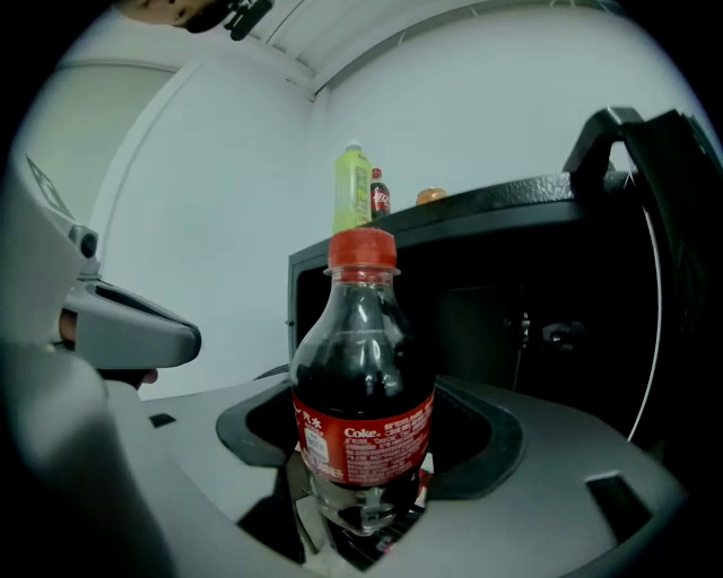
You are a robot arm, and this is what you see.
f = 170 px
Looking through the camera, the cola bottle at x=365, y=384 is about 5.9 cm away.
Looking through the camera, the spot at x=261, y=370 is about 71.4 cm away.
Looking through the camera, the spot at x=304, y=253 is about 23.6 cm away.
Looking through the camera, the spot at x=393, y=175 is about 58.3 cm away.
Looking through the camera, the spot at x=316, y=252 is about 21.4 cm away.
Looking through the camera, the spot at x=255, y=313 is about 71.7 cm away.
